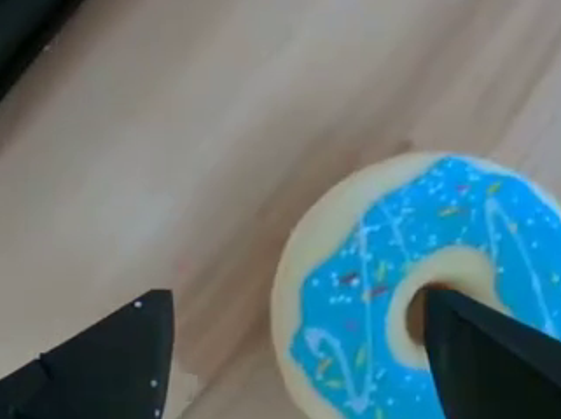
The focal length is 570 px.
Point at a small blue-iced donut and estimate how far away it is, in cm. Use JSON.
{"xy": [432, 219], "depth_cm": 12.9}
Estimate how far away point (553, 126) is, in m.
0.160
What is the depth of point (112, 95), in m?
0.154
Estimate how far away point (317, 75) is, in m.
0.157
